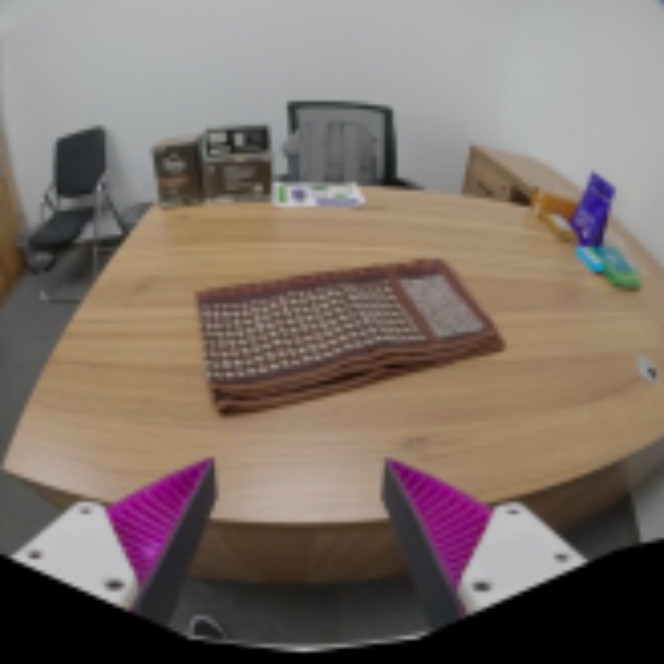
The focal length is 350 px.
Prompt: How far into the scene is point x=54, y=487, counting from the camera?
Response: 24.3 cm

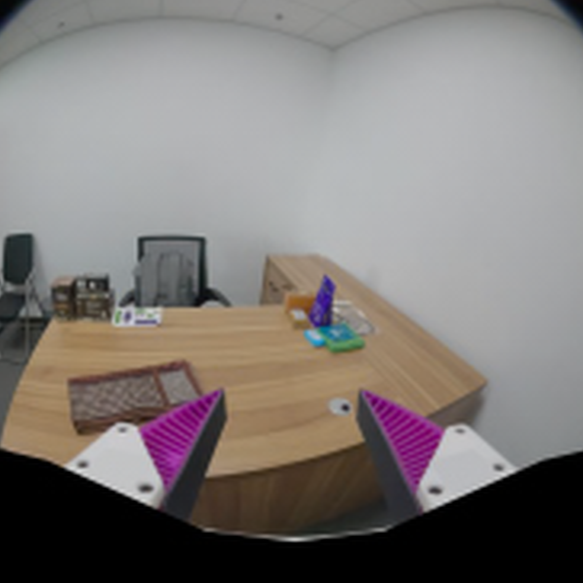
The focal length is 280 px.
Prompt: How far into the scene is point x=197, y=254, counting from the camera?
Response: 155.7 cm

